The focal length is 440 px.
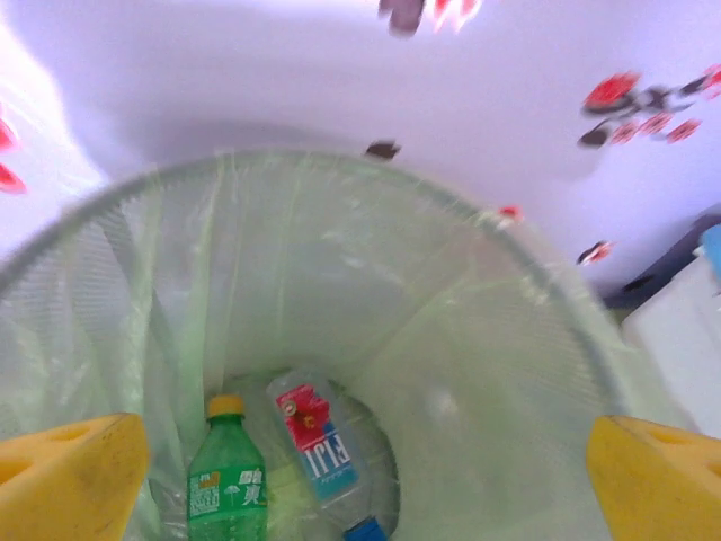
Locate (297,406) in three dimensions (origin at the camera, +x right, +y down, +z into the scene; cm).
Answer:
(-5.6, 12.2, 39.6)

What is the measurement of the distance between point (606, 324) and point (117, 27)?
0.915 feet

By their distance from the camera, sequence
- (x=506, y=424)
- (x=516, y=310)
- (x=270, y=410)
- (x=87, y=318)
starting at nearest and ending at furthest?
(x=87, y=318) → (x=516, y=310) → (x=506, y=424) → (x=270, y=410)

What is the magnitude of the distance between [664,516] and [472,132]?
11.33 inches

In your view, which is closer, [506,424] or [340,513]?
[506,424]

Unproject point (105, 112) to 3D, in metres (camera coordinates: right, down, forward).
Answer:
(-0.150, -0.093, 0.257)

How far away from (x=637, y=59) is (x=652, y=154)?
0.115 m

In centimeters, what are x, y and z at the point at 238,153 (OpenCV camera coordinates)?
(-6.1, -5.8, 22.0)

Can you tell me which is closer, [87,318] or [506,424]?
[87,318]

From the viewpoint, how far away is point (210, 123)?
27.6cm

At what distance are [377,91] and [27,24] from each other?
18.4 cm

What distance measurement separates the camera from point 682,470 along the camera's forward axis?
0.209ft

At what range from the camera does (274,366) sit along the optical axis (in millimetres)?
399

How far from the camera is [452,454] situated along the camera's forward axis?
313mm

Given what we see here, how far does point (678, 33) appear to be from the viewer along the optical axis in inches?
10.90

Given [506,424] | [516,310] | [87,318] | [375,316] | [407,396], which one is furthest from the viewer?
[407,396]

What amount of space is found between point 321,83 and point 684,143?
311 mm

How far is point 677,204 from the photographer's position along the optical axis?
0.445m

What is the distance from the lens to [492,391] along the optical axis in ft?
0.856

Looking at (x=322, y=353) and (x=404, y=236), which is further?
(x=322, y=353)

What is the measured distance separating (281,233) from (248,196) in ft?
0.117

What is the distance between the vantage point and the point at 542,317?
8.55 inches

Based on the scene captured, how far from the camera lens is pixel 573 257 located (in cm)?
50.3
